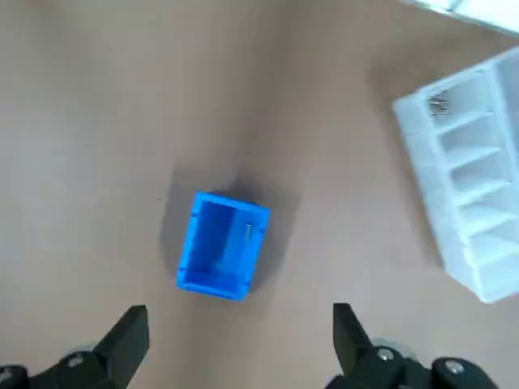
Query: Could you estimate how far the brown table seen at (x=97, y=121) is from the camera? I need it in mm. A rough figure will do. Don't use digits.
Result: five hundred thirteen millimetres
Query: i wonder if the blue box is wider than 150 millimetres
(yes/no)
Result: no
